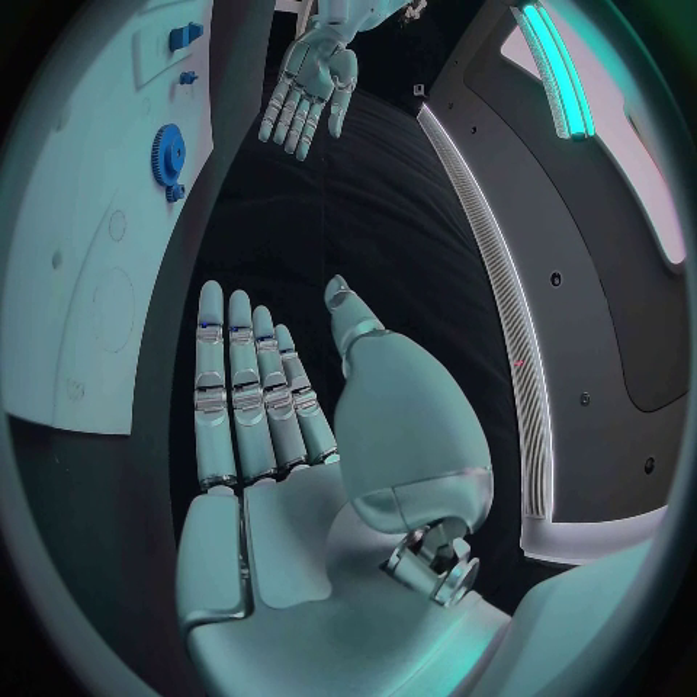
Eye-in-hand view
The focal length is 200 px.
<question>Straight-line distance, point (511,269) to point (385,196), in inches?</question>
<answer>39.4</answer>
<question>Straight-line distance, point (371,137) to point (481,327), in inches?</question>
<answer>54.4</answer>
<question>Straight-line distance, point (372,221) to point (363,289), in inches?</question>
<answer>13.5</answer>
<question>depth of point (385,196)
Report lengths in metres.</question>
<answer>0.961</answer>
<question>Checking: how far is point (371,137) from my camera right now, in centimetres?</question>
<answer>118.9</answer>
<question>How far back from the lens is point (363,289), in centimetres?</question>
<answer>71.1</answer>
